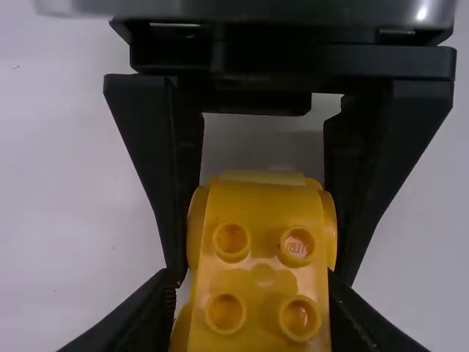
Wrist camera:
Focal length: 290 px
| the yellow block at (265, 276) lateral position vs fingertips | Right: 0.006m |
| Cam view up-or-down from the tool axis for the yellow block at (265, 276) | Up |
